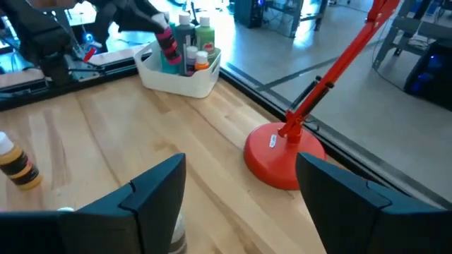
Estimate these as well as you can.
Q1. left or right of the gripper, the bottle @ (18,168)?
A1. left

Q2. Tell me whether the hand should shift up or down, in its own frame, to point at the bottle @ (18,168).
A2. down

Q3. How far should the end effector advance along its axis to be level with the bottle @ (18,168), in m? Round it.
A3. 0.19 m

